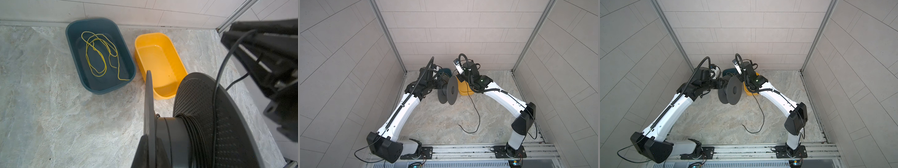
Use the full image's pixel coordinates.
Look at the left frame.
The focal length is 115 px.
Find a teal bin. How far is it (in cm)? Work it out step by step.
Location: (70, 39)
Edge pixels: (89, 18), (113, 90)
Apparent span = sqrt((113 - 89)^2 + (90 - 18)^2) = 76 px
Actual span ≈ 25.0 cm
Depth = focal length * actual span / apparent span = 115 * 25.0 / 76 = 37.8 cm
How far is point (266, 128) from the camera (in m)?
0.56
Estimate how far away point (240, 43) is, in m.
0.12
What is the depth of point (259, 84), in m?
0.12
